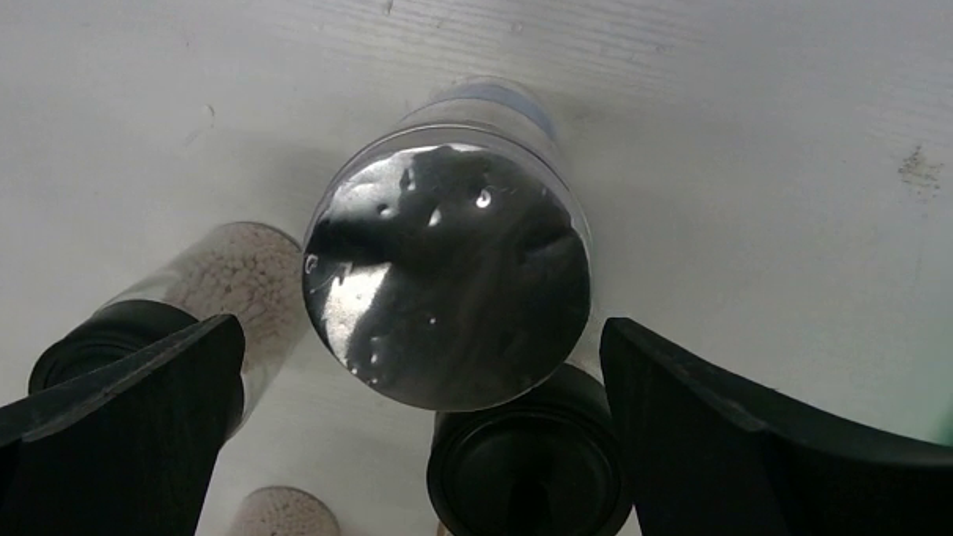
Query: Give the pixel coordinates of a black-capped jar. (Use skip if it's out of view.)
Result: (529,475)
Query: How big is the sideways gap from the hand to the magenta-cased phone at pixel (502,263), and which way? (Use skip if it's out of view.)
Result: skip
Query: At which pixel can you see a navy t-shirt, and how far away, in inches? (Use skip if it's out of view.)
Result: skip
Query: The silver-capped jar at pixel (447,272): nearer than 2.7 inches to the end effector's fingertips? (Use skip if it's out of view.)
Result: yes
